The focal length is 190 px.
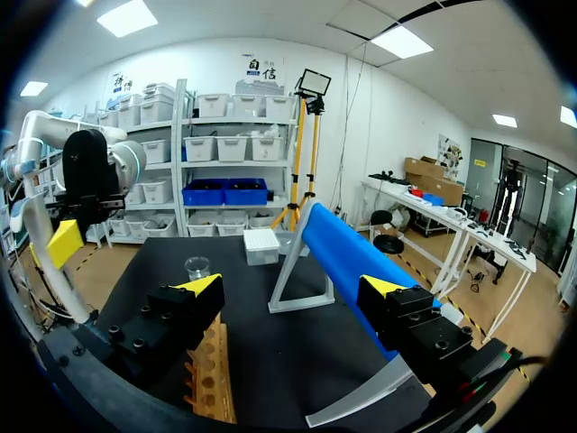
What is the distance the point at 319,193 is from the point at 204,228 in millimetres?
1579

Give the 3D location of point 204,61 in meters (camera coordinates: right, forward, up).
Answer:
(-1.095, 1.629, 1.845)

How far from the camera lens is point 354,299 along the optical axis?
0.591ft

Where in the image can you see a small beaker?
(196, 267)

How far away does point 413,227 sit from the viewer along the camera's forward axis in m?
2.884

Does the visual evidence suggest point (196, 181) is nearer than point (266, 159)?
No

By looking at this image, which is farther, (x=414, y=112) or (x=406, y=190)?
(x=414, y=112)

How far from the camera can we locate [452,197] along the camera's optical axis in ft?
7.638

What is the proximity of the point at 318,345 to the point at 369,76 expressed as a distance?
3.218 metres

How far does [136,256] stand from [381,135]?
3173 millimetres

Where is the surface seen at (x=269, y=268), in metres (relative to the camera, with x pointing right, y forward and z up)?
(-0.072, 0.569, -0.179)

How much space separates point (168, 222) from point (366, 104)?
3082mm

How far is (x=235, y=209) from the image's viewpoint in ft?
7.199

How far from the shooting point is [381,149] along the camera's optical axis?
2.672m

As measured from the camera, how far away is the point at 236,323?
1.167 ft

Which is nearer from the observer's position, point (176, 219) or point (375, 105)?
point (176, 219)

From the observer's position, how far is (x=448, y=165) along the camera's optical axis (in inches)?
125.84

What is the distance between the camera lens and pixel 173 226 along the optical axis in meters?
1.778
